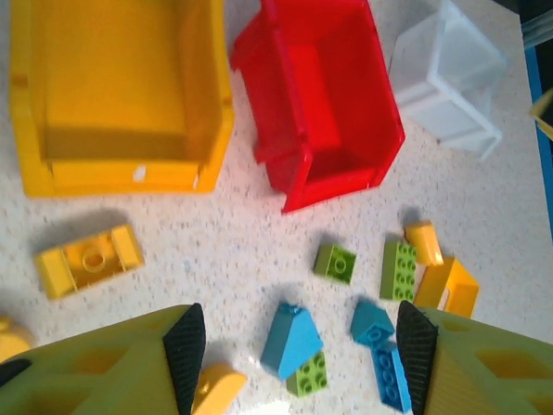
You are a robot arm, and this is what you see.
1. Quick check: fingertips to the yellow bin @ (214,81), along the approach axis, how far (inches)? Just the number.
7.4
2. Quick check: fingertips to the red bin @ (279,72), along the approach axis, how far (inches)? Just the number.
8.5
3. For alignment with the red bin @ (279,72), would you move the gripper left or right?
left
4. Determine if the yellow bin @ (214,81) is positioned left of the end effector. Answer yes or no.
yes
